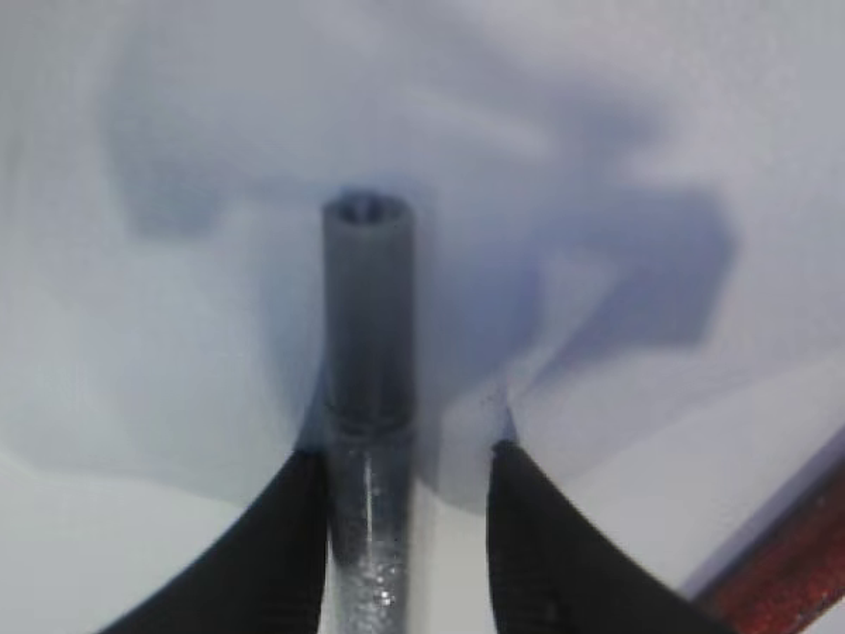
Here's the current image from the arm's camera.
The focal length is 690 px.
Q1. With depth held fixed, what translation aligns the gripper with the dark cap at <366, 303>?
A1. left by 0.006 m, then up by 0.038 m

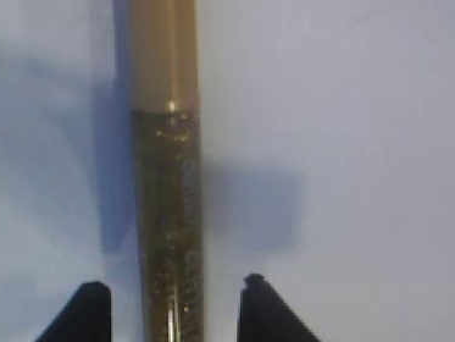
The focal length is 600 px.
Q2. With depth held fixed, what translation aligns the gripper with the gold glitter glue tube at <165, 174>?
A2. left by 0.002 m, then up by 0.028 m

